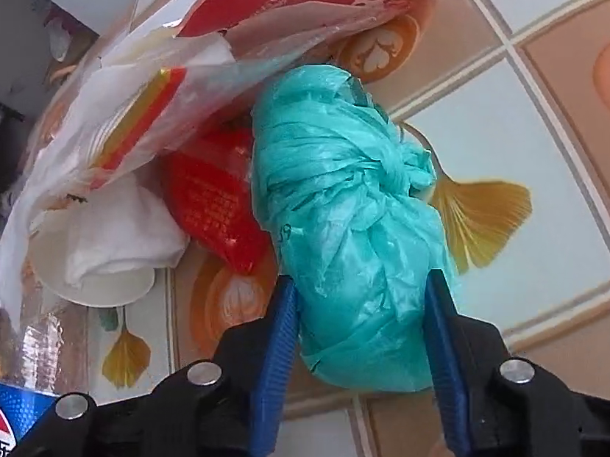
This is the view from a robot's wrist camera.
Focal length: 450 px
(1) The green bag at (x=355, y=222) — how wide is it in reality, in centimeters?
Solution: 4.6 centimeters
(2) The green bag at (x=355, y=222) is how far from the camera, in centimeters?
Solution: 11.0 centimeters
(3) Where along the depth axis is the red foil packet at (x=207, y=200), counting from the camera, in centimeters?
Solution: 19.0 centimeters
